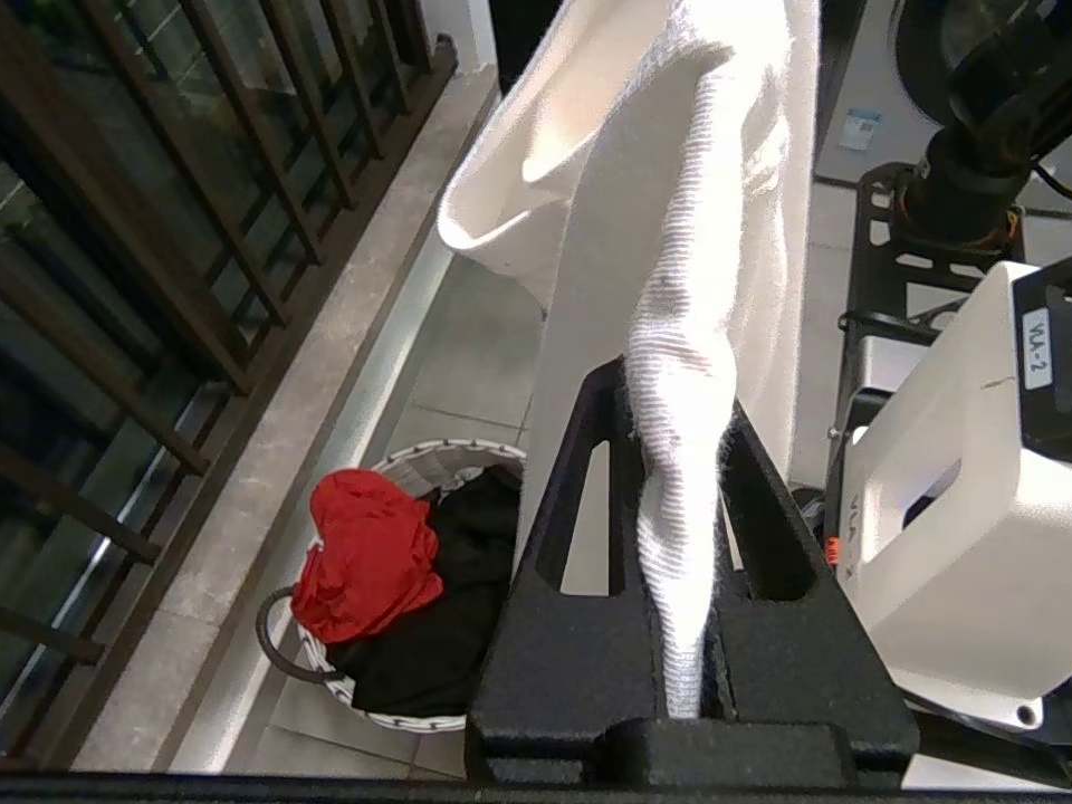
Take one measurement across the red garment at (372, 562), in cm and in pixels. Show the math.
Real size ≈ 18.3 cm
Edges: (359, 637), (388, 480)
Size in the image = √((388 - 359)² + (637 - 480)²) = 160 px
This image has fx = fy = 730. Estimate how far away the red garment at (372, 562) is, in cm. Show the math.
Distance from the camera = focal length × real size / size in the image = 730 × 18.3 / 160 = 83.5 cm
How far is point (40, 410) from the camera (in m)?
0.75
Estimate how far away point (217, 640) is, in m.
0.88
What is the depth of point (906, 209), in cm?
61.4
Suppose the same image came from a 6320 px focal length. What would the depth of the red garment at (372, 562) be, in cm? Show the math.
Distance from the camera = focal length × real size / size in the image = 6320 × 18.3 / 160 = 722.9 cm
